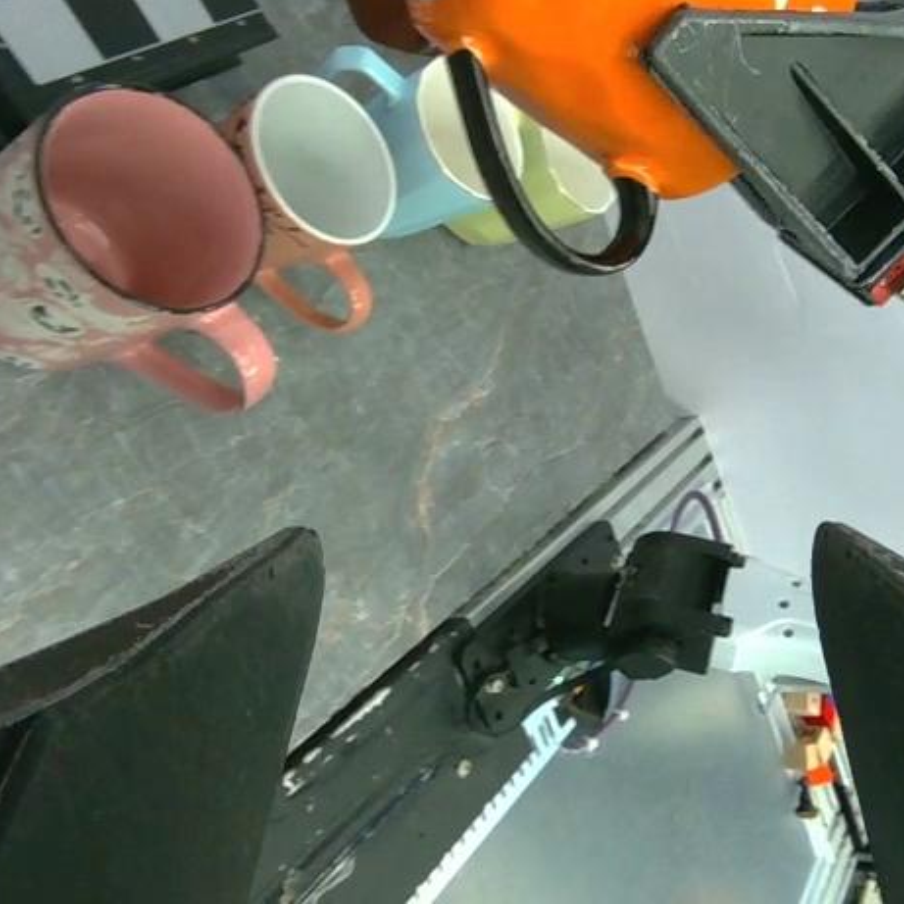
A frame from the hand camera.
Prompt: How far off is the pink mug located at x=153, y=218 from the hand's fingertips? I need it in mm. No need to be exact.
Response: 300 mm

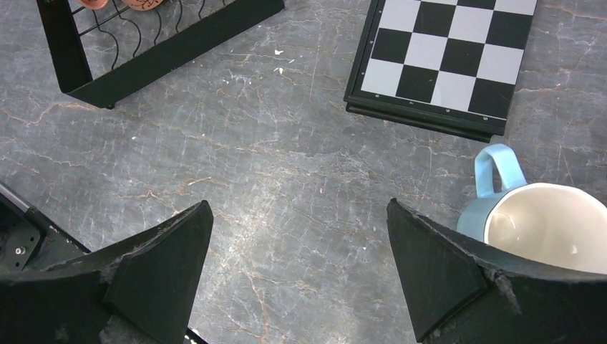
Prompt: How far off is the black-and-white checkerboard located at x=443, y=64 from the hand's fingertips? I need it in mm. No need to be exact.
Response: 250 mm

